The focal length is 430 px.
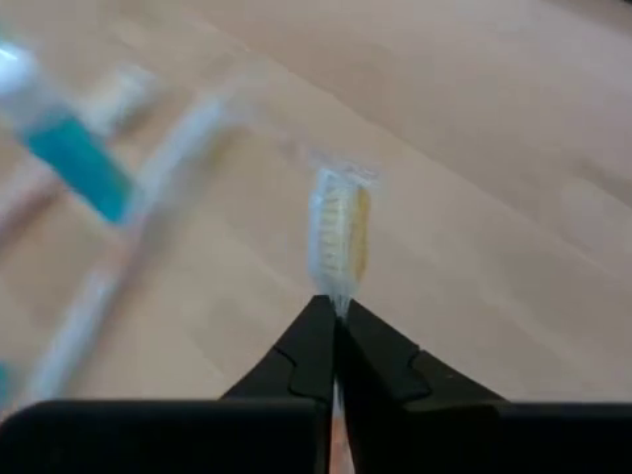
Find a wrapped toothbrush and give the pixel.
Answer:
(340,237)

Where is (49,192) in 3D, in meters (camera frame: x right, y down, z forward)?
(-0.143, -0.024, 0.218)

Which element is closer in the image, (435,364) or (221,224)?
(435,364)

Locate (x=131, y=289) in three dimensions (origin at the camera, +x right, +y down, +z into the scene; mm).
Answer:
(-86, 24, 193)

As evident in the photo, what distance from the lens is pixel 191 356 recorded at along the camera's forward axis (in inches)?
7.03

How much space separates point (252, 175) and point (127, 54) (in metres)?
0.127

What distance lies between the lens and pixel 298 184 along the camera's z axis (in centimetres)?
21.3

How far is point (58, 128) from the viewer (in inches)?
6.02

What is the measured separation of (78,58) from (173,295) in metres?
0.180

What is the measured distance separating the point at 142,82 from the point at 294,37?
0.312ft

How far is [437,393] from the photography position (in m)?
0.061

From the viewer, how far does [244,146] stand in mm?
225

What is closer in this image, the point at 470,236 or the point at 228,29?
the point at 470,236

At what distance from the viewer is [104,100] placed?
245 mm

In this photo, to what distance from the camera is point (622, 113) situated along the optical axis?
22.2 centimetres

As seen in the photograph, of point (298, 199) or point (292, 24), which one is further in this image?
point (292, 24)

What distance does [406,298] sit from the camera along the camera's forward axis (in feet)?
0.610
